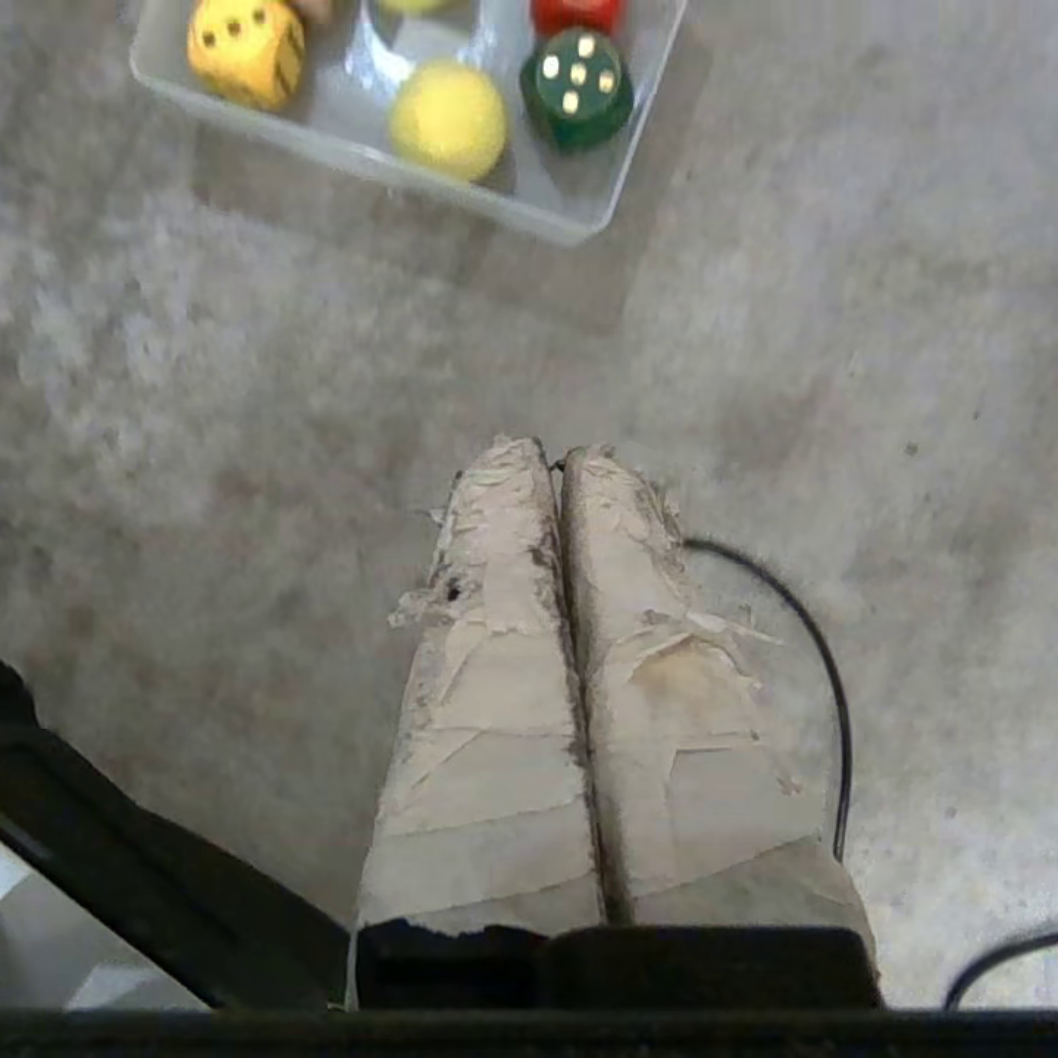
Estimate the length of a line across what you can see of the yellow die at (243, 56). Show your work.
Real span ≈ 6.3 cm
Endpoints: (187, 56), (304, 56)
Span in pixels = 304 - 187 = 117 px
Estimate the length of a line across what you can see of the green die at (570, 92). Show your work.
Real span ≈ 5.5 cm
Endpoints: (528, 110), (627, 70)
Span in pixels = √((627 - 528)² + (110 - 70)²) = 107 px
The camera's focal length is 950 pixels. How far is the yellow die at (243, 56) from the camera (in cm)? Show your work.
Depth = focal length · real span / span in pixels = 950 · 6.3 / 117 = 51.2 cm
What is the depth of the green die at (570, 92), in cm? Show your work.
Depth = focal length · real span / span in pixels = 950 · 5.5 / 107 = 48.8 cm
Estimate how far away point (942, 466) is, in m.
0.547
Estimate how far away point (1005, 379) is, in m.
0.544
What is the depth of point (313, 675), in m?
0.571
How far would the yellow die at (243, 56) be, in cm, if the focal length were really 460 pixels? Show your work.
Depth = focal length · real span / span in pixels = 460 · 6.3 / 117 = 24.8 cm
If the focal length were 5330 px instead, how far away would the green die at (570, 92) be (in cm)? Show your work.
Depth = focal length · real span / span in pixels = 5330 · 5.5 / 107 = 274.0 cm
